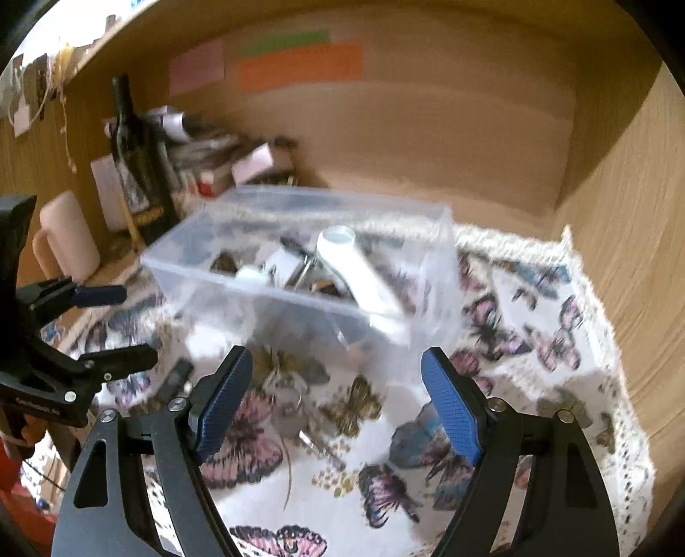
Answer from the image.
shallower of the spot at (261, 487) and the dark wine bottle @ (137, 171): The spot at (261, 487).
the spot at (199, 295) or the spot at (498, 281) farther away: The spot at (498, 281).
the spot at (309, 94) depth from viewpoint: 13 inches.
